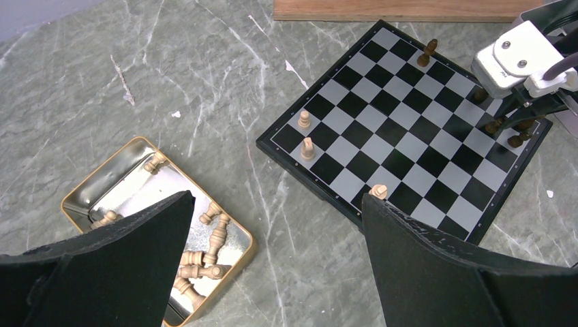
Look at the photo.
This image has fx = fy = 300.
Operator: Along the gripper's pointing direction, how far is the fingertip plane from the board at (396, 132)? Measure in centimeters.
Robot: 20 cm
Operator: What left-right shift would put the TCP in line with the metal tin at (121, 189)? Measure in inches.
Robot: 8 in left
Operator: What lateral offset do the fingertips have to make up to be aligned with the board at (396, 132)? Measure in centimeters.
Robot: 15 cm right
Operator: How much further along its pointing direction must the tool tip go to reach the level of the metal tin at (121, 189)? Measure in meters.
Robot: 0.13 m
